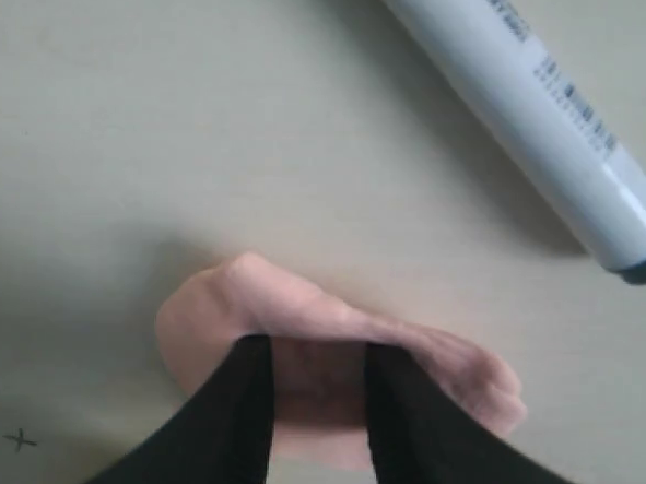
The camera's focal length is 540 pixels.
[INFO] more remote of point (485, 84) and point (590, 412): point (590, 412)
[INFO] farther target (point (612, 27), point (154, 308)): point (154, 308)
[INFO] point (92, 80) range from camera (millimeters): 119
